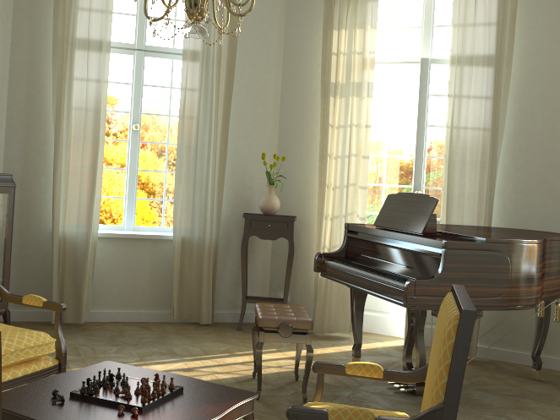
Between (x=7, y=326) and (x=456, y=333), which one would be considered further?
(x=7, y=326)

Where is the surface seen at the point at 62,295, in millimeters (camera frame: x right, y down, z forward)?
(-2035, 801, 6957)

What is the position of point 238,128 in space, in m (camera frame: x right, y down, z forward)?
(-0.42, -0.83, 7.56)

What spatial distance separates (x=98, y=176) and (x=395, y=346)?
125 inches

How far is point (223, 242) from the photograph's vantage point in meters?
7.58

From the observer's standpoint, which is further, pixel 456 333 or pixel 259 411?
pixel 259 411

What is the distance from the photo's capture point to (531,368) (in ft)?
20.4

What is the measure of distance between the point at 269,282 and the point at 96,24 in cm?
309

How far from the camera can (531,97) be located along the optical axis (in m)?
6.66

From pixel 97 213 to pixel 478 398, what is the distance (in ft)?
12.1

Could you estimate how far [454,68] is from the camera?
22.2 ft

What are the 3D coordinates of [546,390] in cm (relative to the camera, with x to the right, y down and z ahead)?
(201, 136, 589)

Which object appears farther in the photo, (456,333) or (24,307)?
(24,307)

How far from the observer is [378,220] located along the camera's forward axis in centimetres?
576

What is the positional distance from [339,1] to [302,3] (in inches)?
21.2

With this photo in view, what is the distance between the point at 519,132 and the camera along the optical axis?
671cm

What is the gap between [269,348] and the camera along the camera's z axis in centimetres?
660

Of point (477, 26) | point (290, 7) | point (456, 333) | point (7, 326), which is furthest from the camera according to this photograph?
point (290, 7)

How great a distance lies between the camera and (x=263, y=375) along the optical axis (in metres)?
5.69

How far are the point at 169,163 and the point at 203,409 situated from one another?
187 inches

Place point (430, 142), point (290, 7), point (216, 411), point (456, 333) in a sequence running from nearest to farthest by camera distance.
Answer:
point (456, 333) → point (216, 411) → point (430, 142) → point (290, 7)

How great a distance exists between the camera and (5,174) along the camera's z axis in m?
6.17

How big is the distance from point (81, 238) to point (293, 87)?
2607mm
